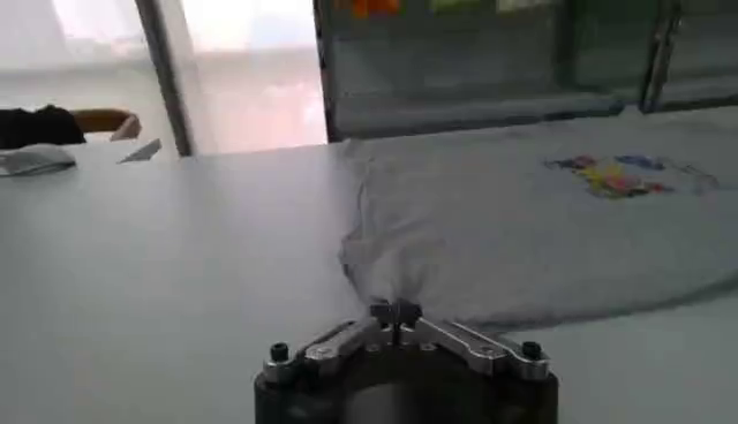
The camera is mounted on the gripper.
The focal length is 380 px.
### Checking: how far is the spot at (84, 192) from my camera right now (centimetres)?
51.9 centimetres

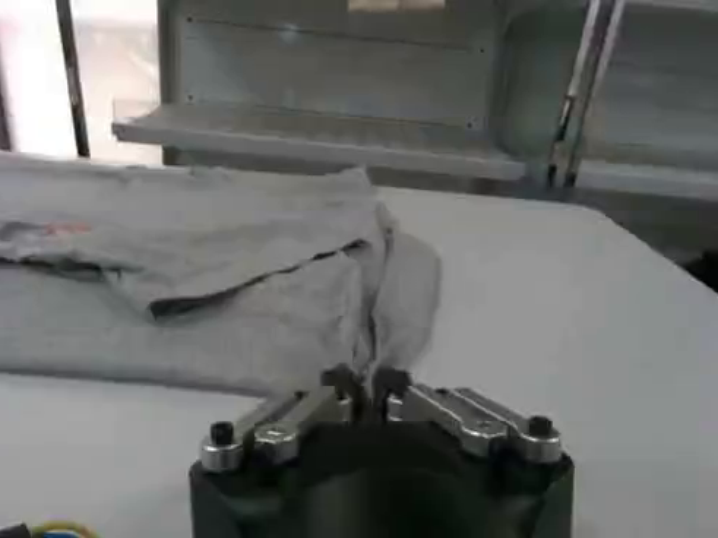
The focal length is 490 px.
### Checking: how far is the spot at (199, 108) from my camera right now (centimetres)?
125.6 centimetres

